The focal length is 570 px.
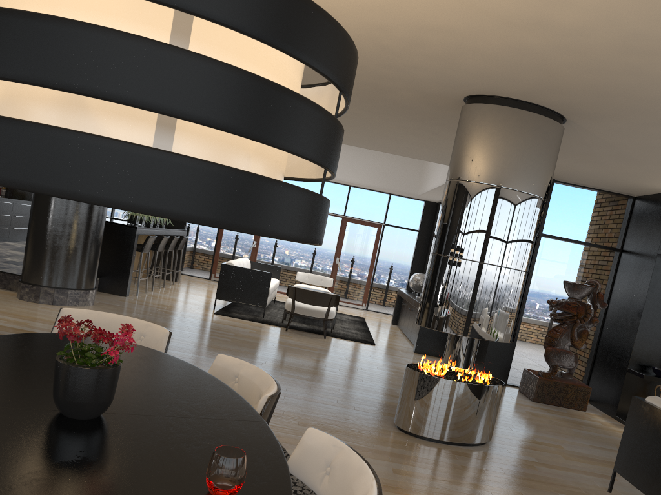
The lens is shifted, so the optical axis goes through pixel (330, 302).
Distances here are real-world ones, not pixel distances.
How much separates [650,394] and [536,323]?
1.55m

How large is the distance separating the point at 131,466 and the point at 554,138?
13.5 feet

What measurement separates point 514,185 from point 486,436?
2.04 meters

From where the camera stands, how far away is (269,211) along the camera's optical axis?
63 centimetres

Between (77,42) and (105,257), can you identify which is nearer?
(77,42)

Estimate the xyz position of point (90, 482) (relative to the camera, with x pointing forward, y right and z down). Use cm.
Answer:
(133, -56, 42)

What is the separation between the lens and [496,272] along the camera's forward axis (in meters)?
4.44

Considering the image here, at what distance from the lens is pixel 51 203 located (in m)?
6.76

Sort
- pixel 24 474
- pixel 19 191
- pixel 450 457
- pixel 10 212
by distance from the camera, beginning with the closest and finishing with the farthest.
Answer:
pixel 24 474
pixel 450 457
pixel 10 212
pixel 19 191

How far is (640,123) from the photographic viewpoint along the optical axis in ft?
14.0

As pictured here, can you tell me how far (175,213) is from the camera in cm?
57

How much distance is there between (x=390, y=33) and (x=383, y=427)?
2.96m

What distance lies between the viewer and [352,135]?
6.95 meters

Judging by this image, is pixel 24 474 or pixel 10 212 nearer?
pixel 24 474

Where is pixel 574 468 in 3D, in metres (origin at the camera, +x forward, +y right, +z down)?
(4.63, 1.98, 1.36)

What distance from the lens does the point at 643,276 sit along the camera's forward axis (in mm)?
6771

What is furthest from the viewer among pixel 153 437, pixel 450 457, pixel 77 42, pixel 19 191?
pixel 19 191

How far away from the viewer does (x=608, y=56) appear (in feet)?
10.5

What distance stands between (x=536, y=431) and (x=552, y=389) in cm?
149

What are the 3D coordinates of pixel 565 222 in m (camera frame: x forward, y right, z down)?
(7.39, 3.05, -1.03)

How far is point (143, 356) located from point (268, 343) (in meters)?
4.74

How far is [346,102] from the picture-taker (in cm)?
76

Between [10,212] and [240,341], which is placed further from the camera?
[10,212]
